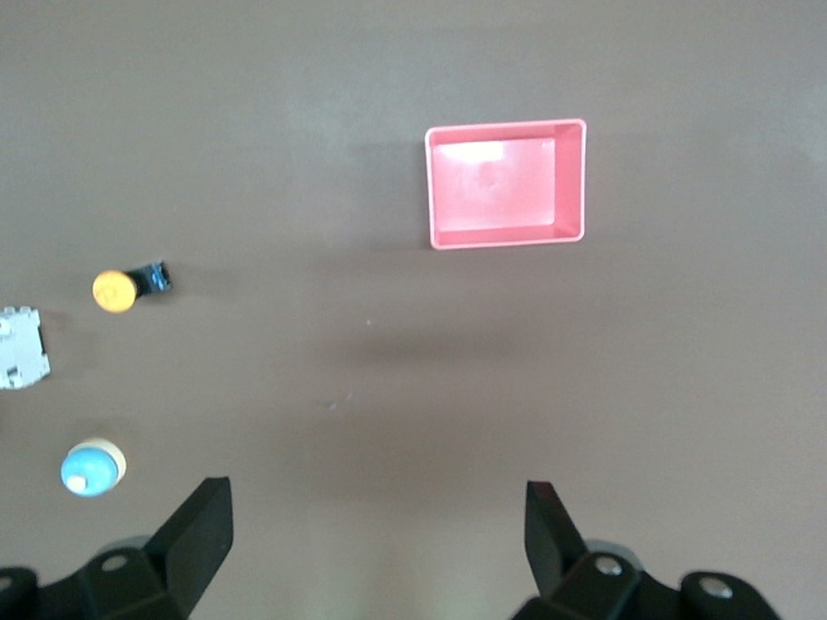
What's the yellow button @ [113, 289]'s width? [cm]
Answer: 4.0
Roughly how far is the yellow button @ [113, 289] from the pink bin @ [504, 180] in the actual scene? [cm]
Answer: 39.7
